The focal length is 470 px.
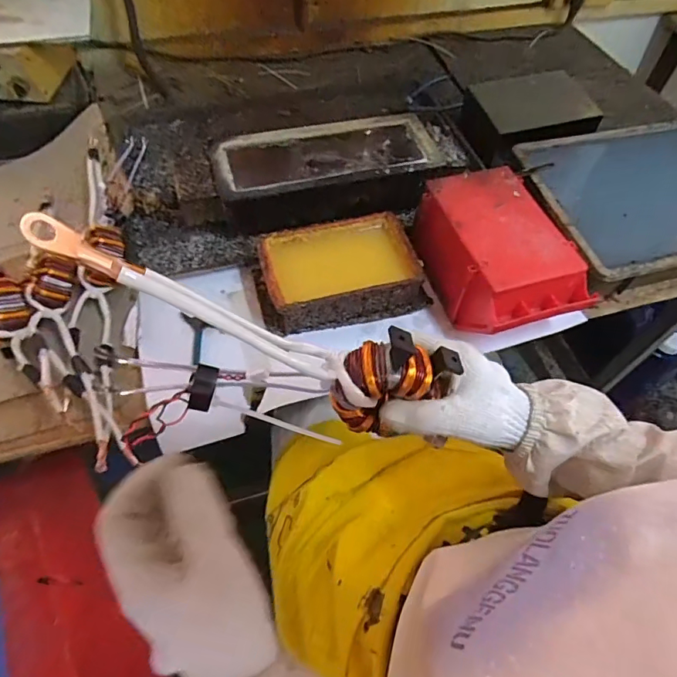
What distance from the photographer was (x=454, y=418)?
340 mm

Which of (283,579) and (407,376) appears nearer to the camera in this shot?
(407,376)

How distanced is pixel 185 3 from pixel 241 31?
0.391ft

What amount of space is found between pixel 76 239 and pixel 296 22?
1.027m

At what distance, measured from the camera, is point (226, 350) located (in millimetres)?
637

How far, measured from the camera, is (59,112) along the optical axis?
2.768 ft

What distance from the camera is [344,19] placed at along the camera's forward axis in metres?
1.080

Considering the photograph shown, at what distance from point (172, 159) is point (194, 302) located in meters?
0.652

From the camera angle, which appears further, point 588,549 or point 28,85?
point 28,85

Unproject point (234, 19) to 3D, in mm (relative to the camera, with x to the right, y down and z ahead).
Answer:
(-217, -669, 1007)

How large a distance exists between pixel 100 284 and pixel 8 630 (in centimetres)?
41.3

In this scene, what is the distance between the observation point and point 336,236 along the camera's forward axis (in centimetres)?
66.5

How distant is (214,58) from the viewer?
3.316 feet

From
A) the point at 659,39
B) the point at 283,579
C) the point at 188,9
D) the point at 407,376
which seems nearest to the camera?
the point at 407,376

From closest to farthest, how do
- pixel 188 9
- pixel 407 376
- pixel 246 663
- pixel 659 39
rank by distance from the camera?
pixel 246 663 → pixel 407 376 → pixel 188 9 → pixel 659 39

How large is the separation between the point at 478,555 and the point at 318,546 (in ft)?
0.622

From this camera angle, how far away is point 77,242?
242 millimetres

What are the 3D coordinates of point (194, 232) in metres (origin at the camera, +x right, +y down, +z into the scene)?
(-0.221, -0.163, 0.740)

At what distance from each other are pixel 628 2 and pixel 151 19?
1.188 meters

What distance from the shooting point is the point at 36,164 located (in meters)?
0.815

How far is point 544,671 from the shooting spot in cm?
19.7

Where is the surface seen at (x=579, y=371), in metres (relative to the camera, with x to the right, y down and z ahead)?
(0.719, 0.099, 1.387)

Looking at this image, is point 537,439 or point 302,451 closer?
point 537,439
